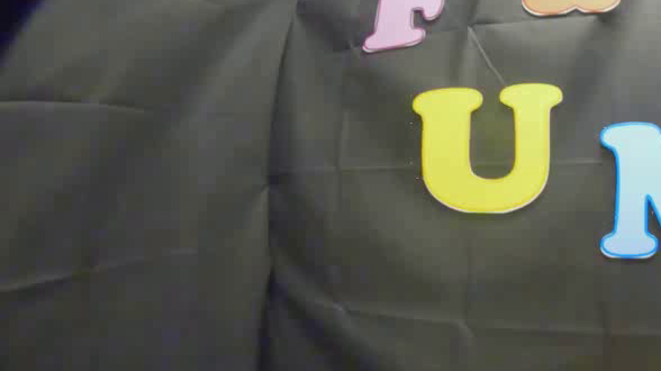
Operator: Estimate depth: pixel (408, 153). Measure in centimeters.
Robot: I'd estimate 82.1 centimeters.
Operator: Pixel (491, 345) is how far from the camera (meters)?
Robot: The depth is 0.655 meters.
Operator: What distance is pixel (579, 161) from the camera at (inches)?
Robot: Estimated at 22.6 inches.
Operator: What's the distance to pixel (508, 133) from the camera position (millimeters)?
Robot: Roughly 674 millimeters.
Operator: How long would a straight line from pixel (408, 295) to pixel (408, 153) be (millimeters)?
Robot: They're about 376 millimeters apart.
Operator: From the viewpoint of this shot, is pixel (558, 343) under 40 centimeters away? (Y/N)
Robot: N
